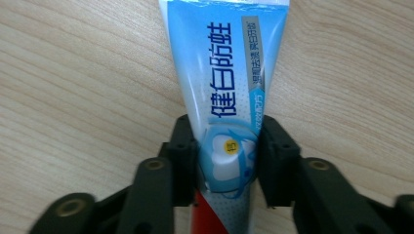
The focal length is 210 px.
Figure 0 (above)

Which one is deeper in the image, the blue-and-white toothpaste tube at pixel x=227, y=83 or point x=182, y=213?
My answer is point x=182, y=213.
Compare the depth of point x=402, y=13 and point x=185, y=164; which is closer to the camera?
It looks like point x=185, y=164 is nearer.
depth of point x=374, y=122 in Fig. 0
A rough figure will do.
About 0.12 m.
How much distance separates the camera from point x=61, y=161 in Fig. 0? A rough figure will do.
I'd estimate 0.12 m.
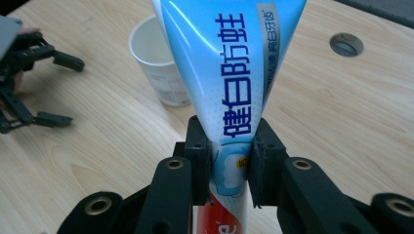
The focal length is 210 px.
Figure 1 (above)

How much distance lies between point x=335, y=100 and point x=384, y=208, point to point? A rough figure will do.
My estimate is 0.27 m.
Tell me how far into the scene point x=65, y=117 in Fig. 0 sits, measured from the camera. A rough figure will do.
It's about 0.11 m away.
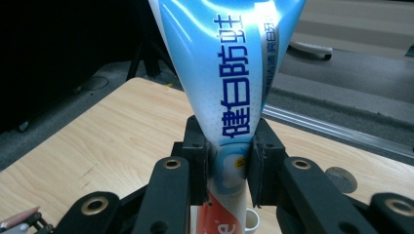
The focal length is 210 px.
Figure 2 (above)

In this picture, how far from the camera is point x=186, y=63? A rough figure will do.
Around 0.07 m.
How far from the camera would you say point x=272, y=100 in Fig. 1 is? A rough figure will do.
It's about 0.29 m away.
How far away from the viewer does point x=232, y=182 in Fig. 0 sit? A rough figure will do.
Around 0.07 m.
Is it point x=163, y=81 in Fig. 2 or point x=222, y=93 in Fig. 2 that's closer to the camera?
Point x=222, y=93 in Fig. 2 is closest.
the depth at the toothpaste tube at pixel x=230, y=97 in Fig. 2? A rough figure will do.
I'd estimate 0.07 m.
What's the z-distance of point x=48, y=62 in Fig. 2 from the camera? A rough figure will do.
Roughly 1.25 m from the viewpoint.
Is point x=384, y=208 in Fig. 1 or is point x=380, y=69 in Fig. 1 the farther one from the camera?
Point x=380, y=69 in Fig. 1 is the more distant one.
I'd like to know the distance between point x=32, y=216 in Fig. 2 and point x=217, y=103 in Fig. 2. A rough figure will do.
Just about 0.33 m.
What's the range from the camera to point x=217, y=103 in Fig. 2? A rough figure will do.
Close to 0.08 m.
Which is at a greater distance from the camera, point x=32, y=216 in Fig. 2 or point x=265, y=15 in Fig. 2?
Point x=32, y=216 in Fig. 2 is farther.
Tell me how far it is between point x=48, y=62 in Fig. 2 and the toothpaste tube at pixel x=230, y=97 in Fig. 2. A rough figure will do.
Around 1.54 m.
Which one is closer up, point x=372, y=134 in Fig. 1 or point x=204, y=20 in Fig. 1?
Point x=204, y=20 in Fig. 1 is closer.
